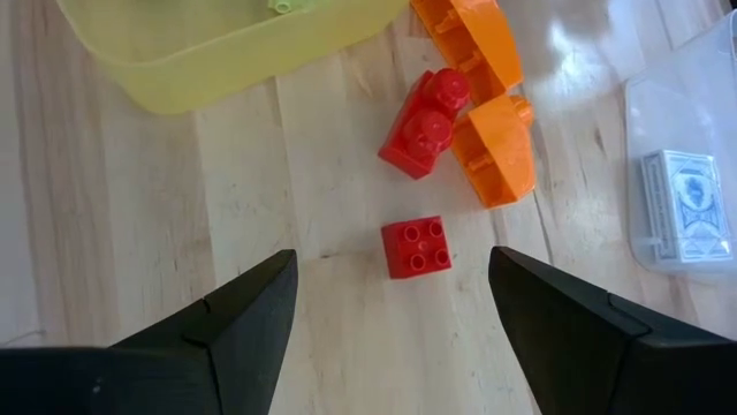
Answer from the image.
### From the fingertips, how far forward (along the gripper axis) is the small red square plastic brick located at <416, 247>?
approx. 0.095 m

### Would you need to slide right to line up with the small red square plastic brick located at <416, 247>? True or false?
true

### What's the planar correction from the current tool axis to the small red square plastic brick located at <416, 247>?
right by 0.017 m; down by 0.041 m

